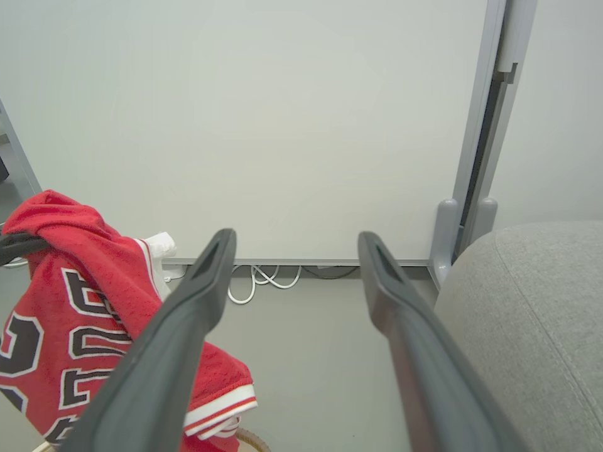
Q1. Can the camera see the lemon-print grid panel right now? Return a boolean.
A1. False

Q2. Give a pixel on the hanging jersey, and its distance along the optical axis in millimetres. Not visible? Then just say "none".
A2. (x=69, y=295), 180 mm

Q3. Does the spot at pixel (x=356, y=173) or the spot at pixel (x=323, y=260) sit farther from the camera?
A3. The spot at pixel (x=323, y=260)

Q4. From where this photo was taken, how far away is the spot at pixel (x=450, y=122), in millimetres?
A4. 572 mm

